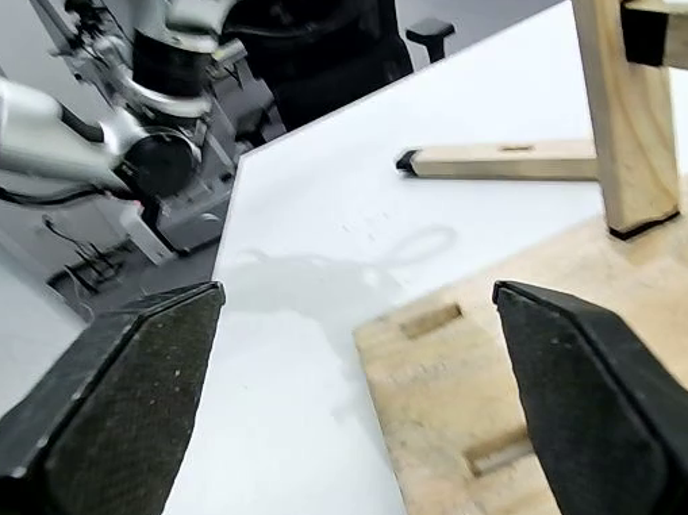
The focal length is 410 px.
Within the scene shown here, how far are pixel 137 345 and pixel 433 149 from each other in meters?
0.394

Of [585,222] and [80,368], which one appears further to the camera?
[585,222]

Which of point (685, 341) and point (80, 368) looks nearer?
point (80, 368)

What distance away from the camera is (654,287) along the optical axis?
0.206m

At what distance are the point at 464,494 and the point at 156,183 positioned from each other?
329 mm

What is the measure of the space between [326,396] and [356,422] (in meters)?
0.032

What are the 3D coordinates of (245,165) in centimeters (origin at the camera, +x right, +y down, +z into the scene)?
(-16.3, -15.2, 69.4)

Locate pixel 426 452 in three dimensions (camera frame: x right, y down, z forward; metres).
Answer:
(0.039, 0.092, 0.191)

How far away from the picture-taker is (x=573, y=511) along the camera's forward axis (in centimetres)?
6.6

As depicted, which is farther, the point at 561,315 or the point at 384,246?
the point at 384,246

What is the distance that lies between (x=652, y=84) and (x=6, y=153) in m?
0.408

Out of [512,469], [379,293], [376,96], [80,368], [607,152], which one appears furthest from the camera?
[376,96]

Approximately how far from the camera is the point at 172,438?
7.7 centimetres

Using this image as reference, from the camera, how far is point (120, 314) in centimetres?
7.4

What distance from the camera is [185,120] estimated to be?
35.9 centimetres

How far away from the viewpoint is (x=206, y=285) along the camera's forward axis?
98mm

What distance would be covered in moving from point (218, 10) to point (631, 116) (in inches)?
11.22

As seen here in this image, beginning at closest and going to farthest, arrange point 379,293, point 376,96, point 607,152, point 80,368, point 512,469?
point 80,368 → point 512,469 → point 607,152 → point 379,293 → point 376,96

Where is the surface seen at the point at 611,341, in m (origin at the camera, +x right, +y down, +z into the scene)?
(0.041, 0.013, 0.062)

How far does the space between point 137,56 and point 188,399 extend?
1.096ft

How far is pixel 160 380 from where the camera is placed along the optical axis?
7.4cm

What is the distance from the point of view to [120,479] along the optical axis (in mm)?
62

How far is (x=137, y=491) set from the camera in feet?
0.215
